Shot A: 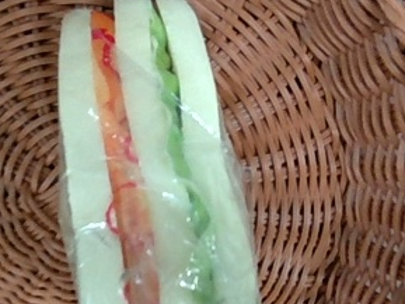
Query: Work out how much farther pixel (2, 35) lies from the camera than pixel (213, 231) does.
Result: Around 6.3 centimeters, I think.
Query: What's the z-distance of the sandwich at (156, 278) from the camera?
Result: Close to 14.5 centimeters.
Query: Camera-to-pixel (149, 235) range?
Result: It's about 14.7 centimeters away.
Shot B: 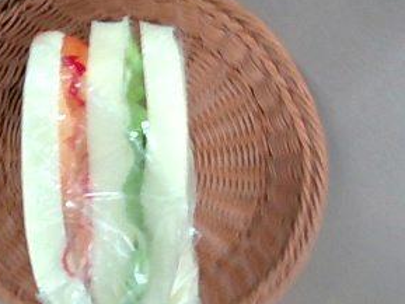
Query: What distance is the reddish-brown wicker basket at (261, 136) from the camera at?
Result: Close to 41.3 centimeters.
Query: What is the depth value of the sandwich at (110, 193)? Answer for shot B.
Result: Roughly 13.5 centimeters from the viewpoint.
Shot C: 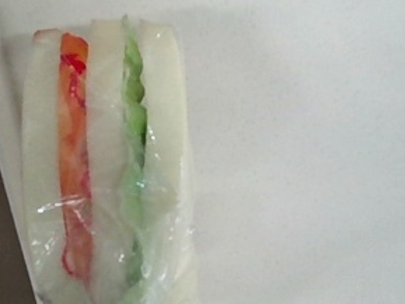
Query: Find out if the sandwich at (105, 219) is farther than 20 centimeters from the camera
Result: nope
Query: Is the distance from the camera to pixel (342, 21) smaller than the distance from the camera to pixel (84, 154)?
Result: nope
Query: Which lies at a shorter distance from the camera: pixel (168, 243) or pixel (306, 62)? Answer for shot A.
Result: pixel (168, 243)
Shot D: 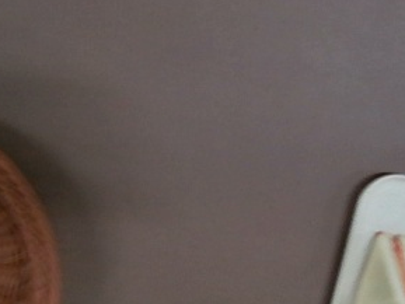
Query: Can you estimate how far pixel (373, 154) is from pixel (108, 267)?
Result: roughly 26.3 centimeters
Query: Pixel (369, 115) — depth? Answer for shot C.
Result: 25.2 centimeters or so.
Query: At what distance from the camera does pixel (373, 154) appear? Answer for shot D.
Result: 49.8 centimeters or so.
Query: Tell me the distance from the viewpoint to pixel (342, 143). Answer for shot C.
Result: It's roughly 25.5 centimeters from the lens.
